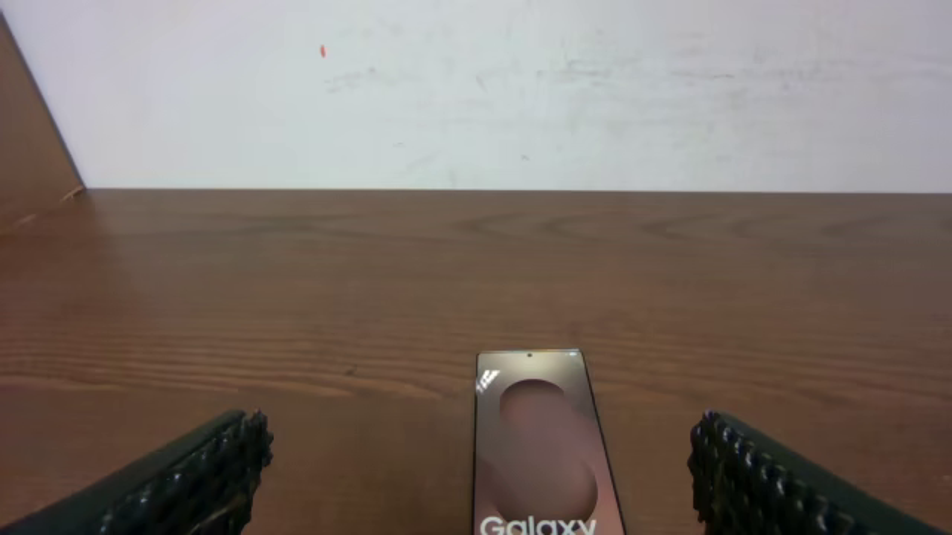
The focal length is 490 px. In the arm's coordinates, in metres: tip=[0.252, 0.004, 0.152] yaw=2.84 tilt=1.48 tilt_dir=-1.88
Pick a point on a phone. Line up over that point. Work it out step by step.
Phone: at (543, 485)
Going straight down, the gripper lands: below the picture
Gap right in the picture: about 0.036 m
Gap up in the picture: about 0.100 m
Picture right, in the arm's axes = (cos(yaw), sin(yaw)) = (cos(2.84), sin(2.84)) = (-0.955, 0.297)
Picture up, in the arm's axes = (-sin(yaw), cos(yaw)) = (-0.297, -0.955)
Move = gap right * picture right + gap up * picture up = 0.036 * (-0.955, 0.297) + 0.100 * (-0.297, -0.955) = (-0.064, -0.085) m
Target = tip + move = (0.252, 0.004) + (-0.064, -0.085) = (0.188, -0.081) m
Length of the move = sqrt((-0.064)^2 + (-0.085)^2) = 0.106 m
Already lined up (within 0.02 m)? 0.106 >= 0.02, so no
